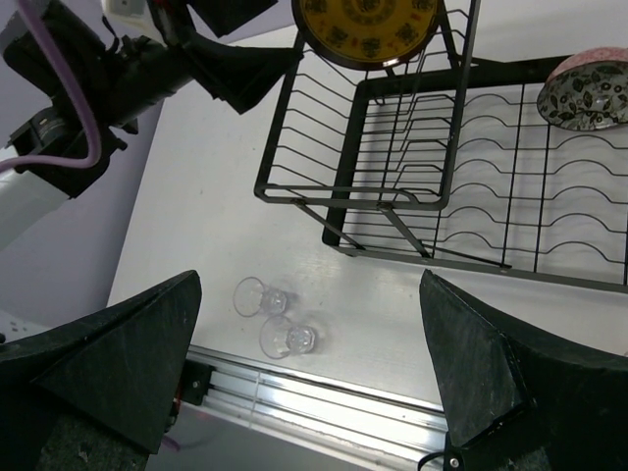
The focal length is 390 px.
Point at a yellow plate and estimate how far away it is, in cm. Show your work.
Position in the image: (363, 34)
Endpoints: (303, 34), (432, 34)
Size in the image = 432 − 303 = 129 px
True size ≈ 13.8 cm
Distance = focal length × true size / size in the image = 390 × 13.8 / 129 = 41.7 cm
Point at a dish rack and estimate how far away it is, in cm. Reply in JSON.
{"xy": [426, 161], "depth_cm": 58.8}
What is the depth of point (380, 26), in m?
0.412
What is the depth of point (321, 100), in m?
0.742
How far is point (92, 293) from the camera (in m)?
0.894
